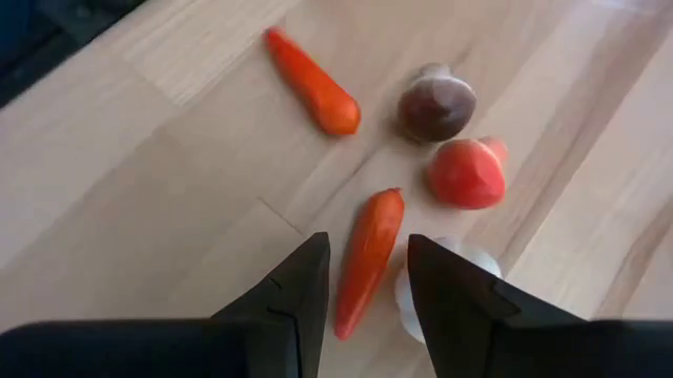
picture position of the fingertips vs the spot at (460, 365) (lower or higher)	Higher
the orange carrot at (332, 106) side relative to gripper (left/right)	Left
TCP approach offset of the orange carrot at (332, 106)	0.038 m
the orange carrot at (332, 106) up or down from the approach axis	Up
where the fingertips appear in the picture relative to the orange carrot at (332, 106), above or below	Below
